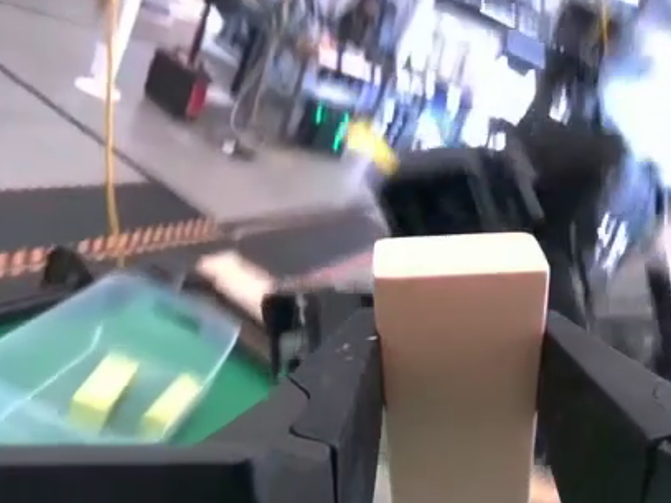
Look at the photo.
[request] Identify whichever of the spot at pixel column 332, row 373 and the spot at pixel column 241, row 144 lies farther from the camera.
[reply] The spot at pixel column 241, row 144.
[request] What is the depth separation between the spot at pixel column 591, row 500 and the spot at pixel column 45, row 226, the farther of the two?
[reply] 2216 mm.
[request] Calculate the distance from the spot at pixel column 241, row 144 to the spot at pixel column 289, row 299.
[reply] 4094 mm.
[request] How far into the scene is the spot at pixel column 12, row 114, counting from the camera?
[reply] 3076 mm.
[request] Please determine how far apart the spot at pixel column 332, row 373 and the spot at pixel column 45, row 226 are.
[reply] 2493 mm.
[request] From where this photo was taken, how far away is the spot at pixel column 541, row 401?
[reply] 91 mm.
